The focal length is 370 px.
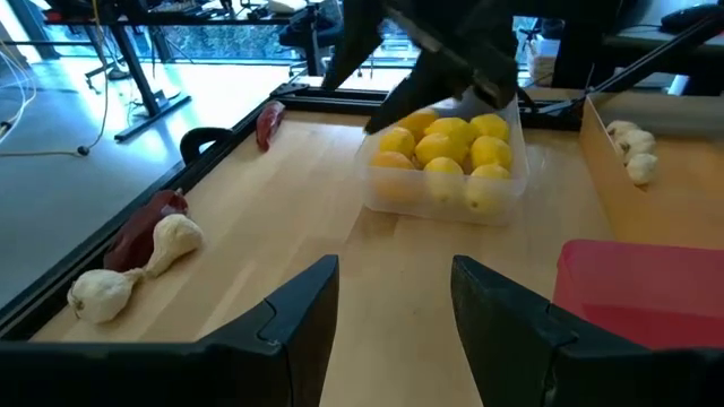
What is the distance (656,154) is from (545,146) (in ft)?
0.47

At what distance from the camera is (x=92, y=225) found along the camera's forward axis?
1838 mm

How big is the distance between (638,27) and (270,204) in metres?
0.85

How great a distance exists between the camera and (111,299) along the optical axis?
32.1 cm

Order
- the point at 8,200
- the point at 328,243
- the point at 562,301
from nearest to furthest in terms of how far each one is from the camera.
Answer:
the point at 562,301
the point at 328,243
the point at 8,200

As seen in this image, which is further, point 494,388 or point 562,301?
point 562,301

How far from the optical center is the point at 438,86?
27.0 centimetres

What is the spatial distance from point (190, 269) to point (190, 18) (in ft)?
6.42

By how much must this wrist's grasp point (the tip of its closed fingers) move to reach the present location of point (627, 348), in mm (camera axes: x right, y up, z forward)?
(31, -3, -52)

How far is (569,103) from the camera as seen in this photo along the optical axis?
0.57 metres

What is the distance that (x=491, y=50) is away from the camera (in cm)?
23.2

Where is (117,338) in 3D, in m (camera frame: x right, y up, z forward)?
(-0.220, -0.117, 0.321)

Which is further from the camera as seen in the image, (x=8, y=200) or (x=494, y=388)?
(x=8, y=200)

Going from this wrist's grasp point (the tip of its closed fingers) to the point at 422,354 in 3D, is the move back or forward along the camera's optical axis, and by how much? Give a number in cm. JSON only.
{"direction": "forward", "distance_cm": 18.6}

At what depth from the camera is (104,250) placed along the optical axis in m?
0.39

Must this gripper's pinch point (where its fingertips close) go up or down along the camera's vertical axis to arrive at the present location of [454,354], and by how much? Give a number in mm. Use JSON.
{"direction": "down", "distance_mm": 100}

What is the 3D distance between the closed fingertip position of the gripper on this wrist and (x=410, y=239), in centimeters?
29.4

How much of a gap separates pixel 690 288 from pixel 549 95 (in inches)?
18.23

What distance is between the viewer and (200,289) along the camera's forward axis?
0.36 meters

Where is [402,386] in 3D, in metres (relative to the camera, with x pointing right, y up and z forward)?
(0.028, -0.136, 0.277)

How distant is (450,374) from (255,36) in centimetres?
375.2

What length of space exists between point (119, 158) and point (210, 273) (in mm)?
2503

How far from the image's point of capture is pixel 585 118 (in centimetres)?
52.0

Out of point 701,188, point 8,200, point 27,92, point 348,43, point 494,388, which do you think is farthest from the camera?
point 27,92

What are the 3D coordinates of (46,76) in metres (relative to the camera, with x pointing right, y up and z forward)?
(-3.162, 1.301, 3.604)

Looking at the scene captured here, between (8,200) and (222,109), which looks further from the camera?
(222,109)

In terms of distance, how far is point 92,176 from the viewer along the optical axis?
222.0 centimetres
